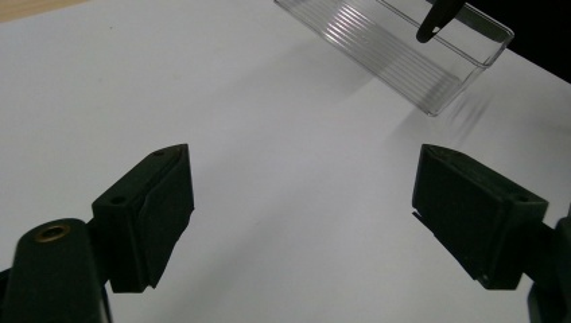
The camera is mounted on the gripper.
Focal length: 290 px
point (507,31) z-depth - 30.6 centimetres
depth reading for point (183,156) - 9.0 centimetres
camera-to-point (92,76) distance - 25.7 centimetres
